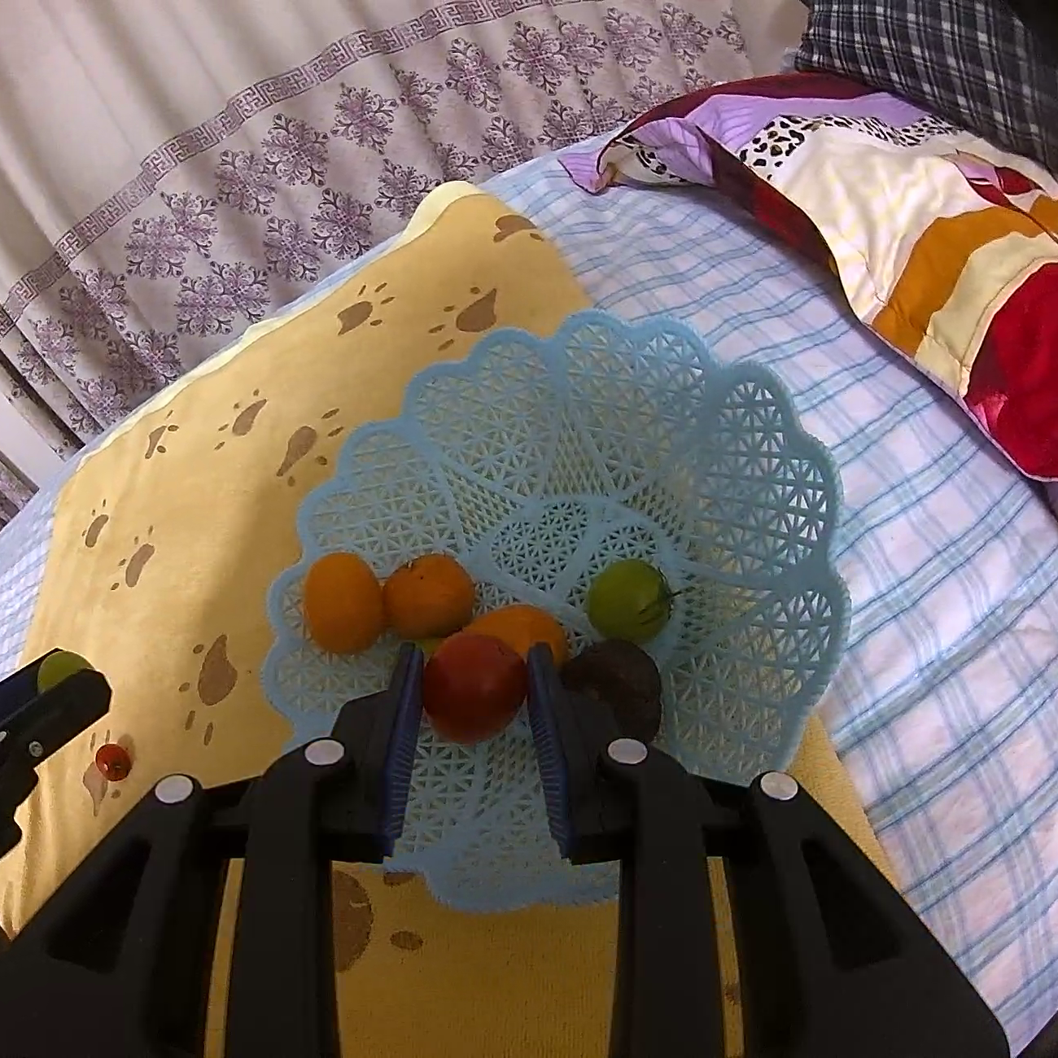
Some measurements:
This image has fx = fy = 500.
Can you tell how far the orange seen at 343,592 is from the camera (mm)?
191 mm

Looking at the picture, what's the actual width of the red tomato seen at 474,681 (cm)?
2.5 cm

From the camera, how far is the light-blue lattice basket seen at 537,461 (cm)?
22.5 cm

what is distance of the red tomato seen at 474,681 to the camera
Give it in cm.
11.6 cm

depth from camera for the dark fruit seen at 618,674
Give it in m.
0.142 m

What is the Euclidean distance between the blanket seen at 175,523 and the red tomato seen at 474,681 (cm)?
36.1 cm

